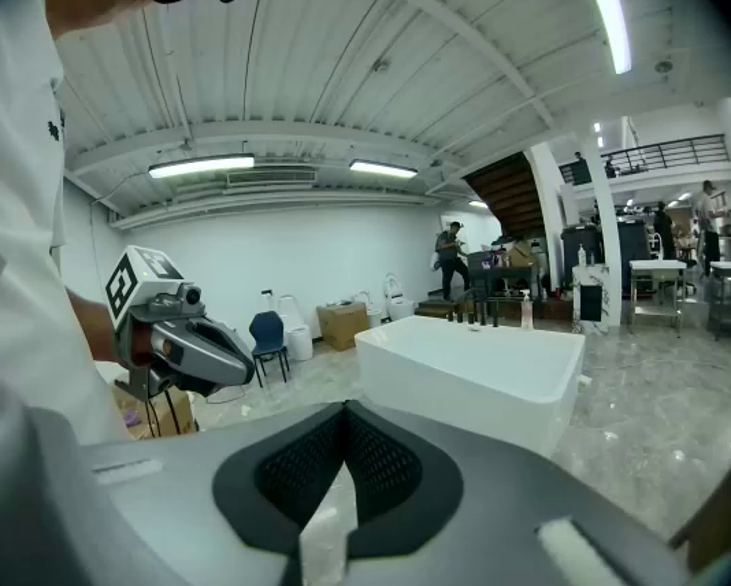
How far does the spot at (373, 237) lie from the point of view of this shot?
=> The spot at (373, 237) sits about 13.9 ft away.
How far does the spot at (518, 301) lie from the point of view of this shot?
=> The spot at (518, 301) sits about 9.1 ft away.
How far does the spot at (501, 225) lie from the point of view of this shot?
=> The spot at (501, 225) sits about 15.0 ft away.
How far does the spot at (401, 115) lie from the point of view of this shot?
=> The spot at (401, 115) sits about 6.8 ft away.
How far does the spot at (248, 308) lie from the point of view of this shot?
=> The spot at (248, 308) sits about 10.1 ft away.
